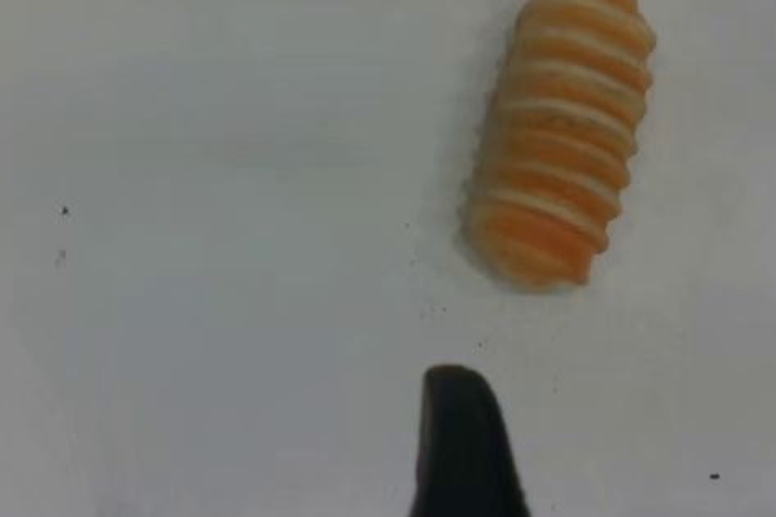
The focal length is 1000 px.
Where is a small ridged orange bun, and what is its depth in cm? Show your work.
Pixel: (568, 105)
Edges: (489, 115), (635, 151)
Size in the image = √((635 - 489)² + (151 - 115)²) = 150 px
Real size ≈ 6.3 cm
Depth = focal length · real size / size in the image = 1000 · 6.3 / 150 = 42.0 cm
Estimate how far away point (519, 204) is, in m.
0.411
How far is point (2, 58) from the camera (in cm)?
47.5
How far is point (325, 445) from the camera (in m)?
0.415
